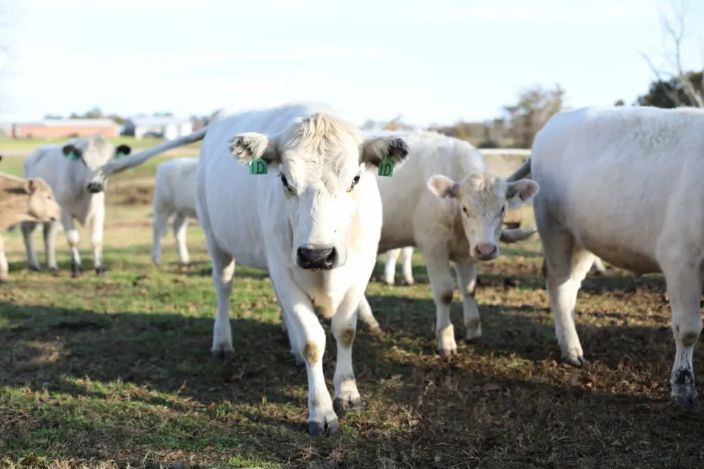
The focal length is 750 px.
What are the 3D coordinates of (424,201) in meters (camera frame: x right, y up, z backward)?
(0.80, 0.36, -8.25)

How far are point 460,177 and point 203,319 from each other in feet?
11.8

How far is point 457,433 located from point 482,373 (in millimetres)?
1569

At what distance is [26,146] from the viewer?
53446 millimetres

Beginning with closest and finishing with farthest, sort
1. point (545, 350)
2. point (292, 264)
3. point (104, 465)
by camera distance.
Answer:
point (104, 465) < point (292, 264) < point (545, 350)

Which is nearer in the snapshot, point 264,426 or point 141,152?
point 264,426

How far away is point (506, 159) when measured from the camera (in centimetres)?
1971

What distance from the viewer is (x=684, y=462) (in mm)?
4802

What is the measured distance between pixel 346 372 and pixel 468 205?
2337 mm

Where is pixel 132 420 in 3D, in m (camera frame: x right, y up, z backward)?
(-1.65, -1.40, -5.66)

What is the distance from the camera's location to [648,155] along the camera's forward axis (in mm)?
6399

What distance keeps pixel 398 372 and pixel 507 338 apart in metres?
1.65

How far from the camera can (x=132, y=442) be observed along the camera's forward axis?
5.16 metres

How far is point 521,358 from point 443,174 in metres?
2.19

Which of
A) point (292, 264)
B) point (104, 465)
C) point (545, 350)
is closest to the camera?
point (104, 465)

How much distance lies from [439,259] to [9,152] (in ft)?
126

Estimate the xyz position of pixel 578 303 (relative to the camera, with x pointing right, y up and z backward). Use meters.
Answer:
(2.92, -0.88, -9.68)

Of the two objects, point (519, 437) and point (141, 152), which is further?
point (141, 152)

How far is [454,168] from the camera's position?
830cm

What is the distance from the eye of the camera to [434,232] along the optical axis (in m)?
8.02

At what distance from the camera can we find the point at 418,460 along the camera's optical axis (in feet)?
16.3

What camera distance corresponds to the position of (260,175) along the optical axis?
624 centimetres
